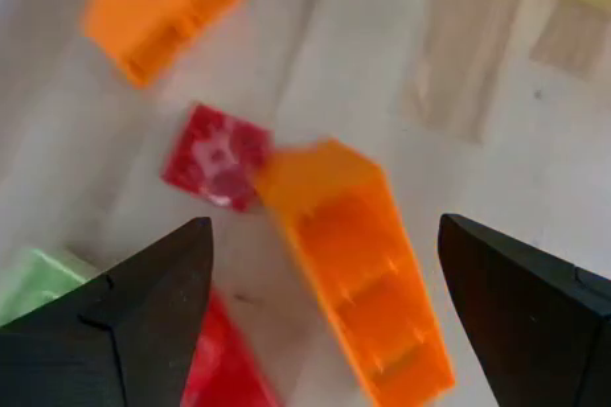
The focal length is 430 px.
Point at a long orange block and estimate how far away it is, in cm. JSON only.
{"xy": [356, 268], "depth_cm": 12.6}
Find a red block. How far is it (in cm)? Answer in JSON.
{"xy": [220, 155], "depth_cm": 15.4}
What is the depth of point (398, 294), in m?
0.136
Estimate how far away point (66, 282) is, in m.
0.141
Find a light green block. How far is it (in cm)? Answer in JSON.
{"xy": [40, 288], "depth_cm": 13.9}
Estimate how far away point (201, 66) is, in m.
0.178
